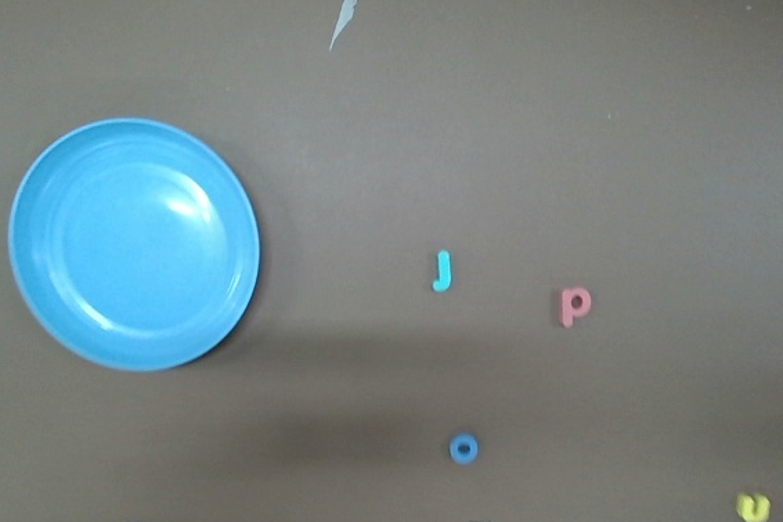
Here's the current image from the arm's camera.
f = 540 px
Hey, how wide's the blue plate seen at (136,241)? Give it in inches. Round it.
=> 8
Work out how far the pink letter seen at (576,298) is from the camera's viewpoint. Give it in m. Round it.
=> 0.46
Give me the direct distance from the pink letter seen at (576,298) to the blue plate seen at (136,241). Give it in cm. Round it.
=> 37
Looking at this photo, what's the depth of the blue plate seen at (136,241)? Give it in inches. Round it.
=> 17
